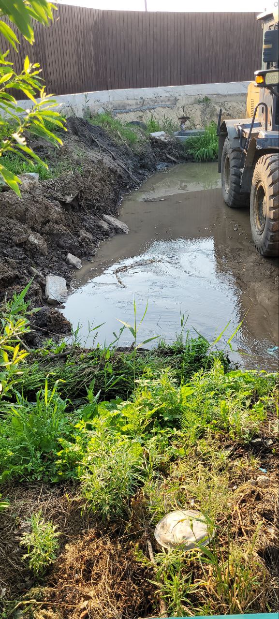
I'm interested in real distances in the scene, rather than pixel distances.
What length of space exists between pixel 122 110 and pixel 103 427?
1256cm

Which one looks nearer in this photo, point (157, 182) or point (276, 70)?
point (276, 70)

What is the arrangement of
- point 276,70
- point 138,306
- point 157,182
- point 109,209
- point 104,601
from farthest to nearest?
point 157,182 > point 109,209 > point 138,306 > point 276,70 > point 104,601

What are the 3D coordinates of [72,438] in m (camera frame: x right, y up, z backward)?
(-0.38, -0.74, -2.68)

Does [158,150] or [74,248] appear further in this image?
[158,150]

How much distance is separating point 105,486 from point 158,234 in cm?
489

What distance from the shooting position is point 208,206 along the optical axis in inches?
315

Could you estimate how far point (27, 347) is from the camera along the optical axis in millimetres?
3564

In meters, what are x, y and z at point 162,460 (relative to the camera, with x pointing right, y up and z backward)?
(0.12, -0.79, -2.43)

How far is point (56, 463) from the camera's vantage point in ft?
8.14

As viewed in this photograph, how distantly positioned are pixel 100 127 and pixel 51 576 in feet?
34.2

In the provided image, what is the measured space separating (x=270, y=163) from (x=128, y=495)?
3.54 meters

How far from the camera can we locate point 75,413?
2922 millimetres

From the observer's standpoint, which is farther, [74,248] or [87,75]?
[87,75]

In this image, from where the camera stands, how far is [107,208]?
26.1ft

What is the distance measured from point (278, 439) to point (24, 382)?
1744 mm

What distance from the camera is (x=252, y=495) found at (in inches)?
86.7

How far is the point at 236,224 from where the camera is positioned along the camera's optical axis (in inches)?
267

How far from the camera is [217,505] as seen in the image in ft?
6.86

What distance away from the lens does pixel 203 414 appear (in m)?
2.73

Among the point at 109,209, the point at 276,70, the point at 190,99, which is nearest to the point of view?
the point at 276,70

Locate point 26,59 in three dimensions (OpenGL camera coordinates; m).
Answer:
(-0.39, 0.87, -1.61)

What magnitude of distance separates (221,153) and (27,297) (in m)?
4.80
